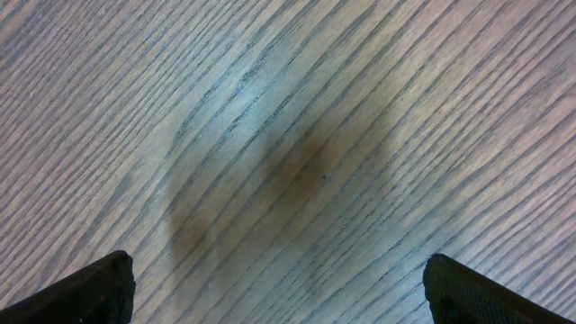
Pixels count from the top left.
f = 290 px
Query: what is distance of the spot at pixel 368,94 to the camera
Result: 0.143 metres
Query: what is distance of the spot at pixel 199,139 to the camera
Result: 0.146 metres
Query: what is distance of the spot at pixel 78,119 to the camera
Result: 0.145 metres
Query: what is distance of the spot at pixel 211,120 to the camera
Result: 0.145 metres
Query: what is distance of the spot at pixel 170,261 to the camera
Result: 0.153 metres
Query: what is distance of the spot at pixel 425,123 to the camera
Result: 0.144 metres
